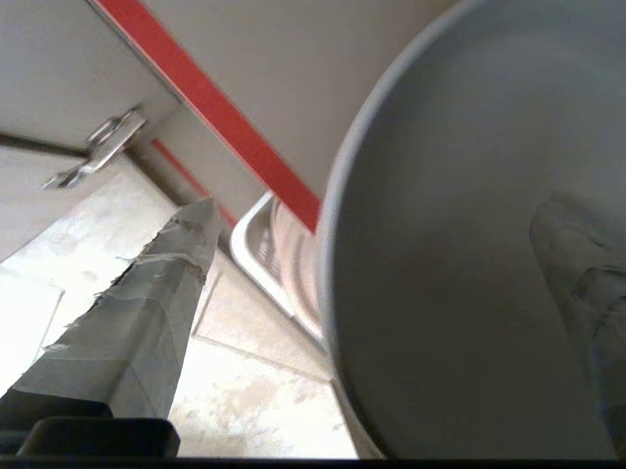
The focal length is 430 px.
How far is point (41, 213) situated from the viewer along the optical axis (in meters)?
0.473

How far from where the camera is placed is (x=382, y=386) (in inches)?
3.57

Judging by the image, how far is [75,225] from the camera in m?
0.588

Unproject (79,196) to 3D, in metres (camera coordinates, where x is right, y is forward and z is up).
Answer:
(-0.271, 0.508, 0.044)

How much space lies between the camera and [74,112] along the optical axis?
333 mm

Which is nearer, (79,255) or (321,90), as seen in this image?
(321,90)

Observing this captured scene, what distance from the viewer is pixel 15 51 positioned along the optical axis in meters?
0.231

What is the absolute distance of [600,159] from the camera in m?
0.110

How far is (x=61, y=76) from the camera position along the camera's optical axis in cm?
28.0

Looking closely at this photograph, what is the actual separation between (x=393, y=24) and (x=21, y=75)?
0.229m

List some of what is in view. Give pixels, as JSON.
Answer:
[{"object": "glossy white round bowl", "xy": [511, 195]}]

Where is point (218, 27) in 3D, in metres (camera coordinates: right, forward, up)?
(-0.027, 0.123, 0.059)

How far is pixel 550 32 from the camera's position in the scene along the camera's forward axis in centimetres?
8.8

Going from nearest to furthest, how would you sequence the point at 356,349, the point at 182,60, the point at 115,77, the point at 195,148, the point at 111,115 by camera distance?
1. the point at 356,349
2. the point at 182,60
3. the point at 115,77
4. the point at 111,115
5. the point at 195,148

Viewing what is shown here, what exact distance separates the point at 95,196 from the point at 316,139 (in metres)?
0.543

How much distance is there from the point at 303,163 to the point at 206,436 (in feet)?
2.065

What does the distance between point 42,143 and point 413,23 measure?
0.319 m

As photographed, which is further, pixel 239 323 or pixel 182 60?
pixel 239 323
